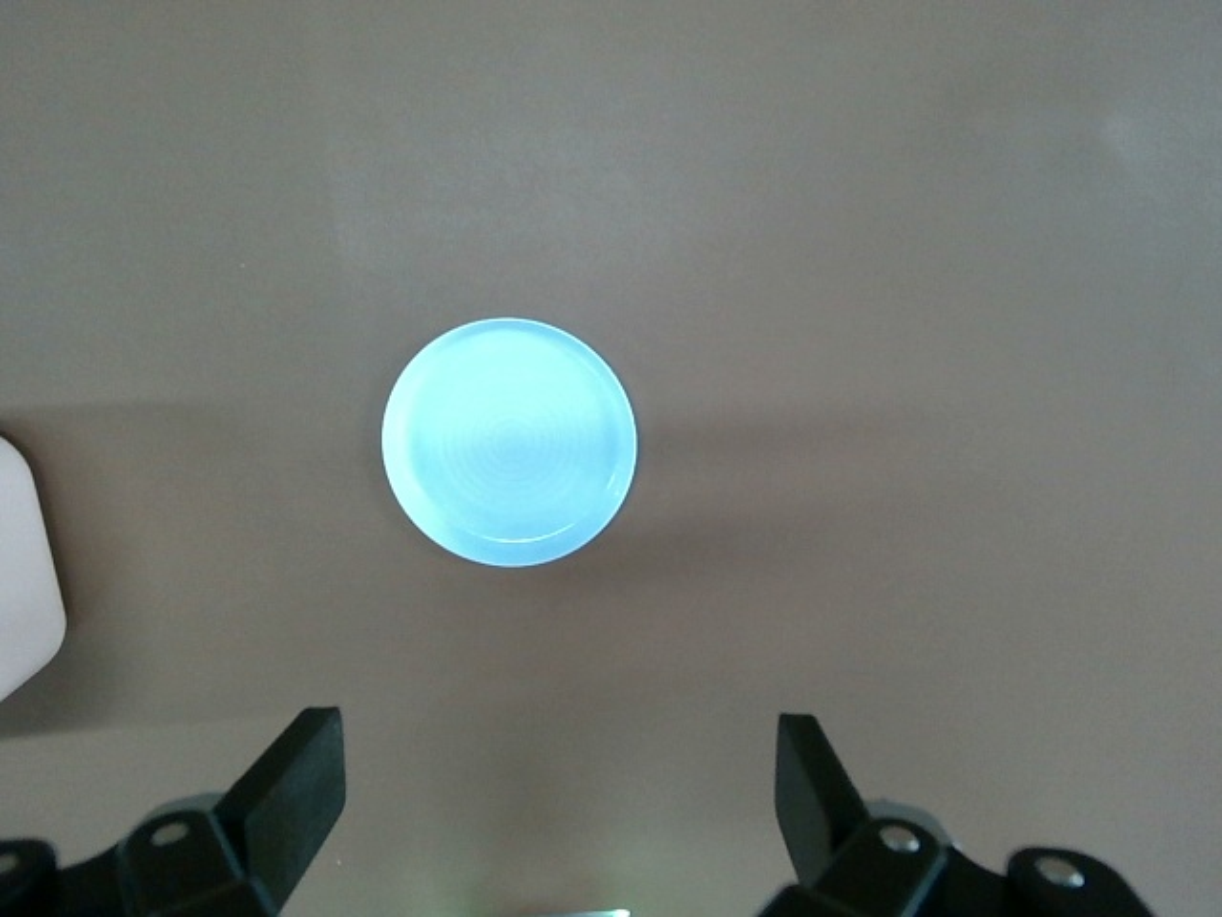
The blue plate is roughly 18.6 cm across.
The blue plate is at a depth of 54.9 cm.
